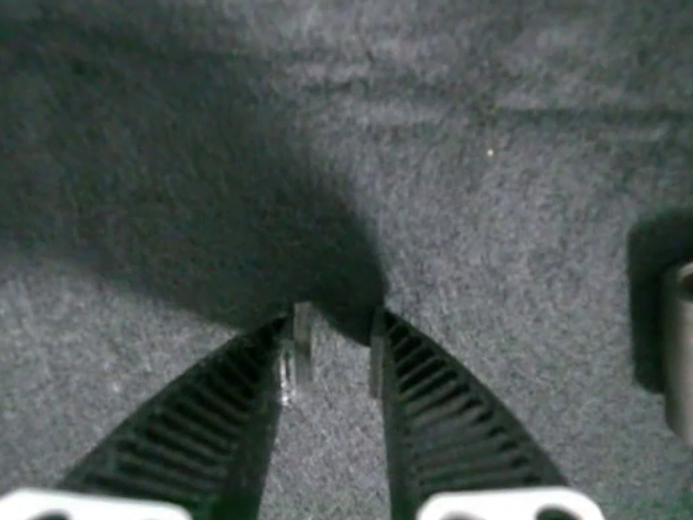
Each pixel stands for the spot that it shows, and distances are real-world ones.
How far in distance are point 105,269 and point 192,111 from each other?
0.128 ft

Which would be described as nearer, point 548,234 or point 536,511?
point 536,511

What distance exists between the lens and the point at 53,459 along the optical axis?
0.485 ft

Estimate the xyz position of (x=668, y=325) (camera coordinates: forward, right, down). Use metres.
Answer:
(0.122, 0.064, 0.013)

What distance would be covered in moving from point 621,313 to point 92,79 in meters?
0.114

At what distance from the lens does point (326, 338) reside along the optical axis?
0.132m

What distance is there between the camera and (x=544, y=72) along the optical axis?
106mm

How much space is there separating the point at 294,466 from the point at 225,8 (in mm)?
105

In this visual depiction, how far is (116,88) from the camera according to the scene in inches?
4.27

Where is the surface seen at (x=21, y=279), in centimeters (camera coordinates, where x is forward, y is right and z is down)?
(12.6, -6.7, 0.4)

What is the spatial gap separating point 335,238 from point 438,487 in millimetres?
53

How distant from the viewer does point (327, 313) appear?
12.9 centimetres

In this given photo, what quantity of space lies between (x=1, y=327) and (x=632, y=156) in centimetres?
13.3

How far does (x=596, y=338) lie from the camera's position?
5.17 inches

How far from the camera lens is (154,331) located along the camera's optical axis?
0.131 meters

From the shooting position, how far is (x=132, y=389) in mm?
138

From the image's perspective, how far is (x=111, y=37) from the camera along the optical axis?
0.105 metres

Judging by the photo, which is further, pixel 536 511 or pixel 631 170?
pixel 631 170

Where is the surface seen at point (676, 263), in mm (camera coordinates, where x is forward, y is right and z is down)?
(121, 65, 1)

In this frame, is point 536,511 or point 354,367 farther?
point 354,367
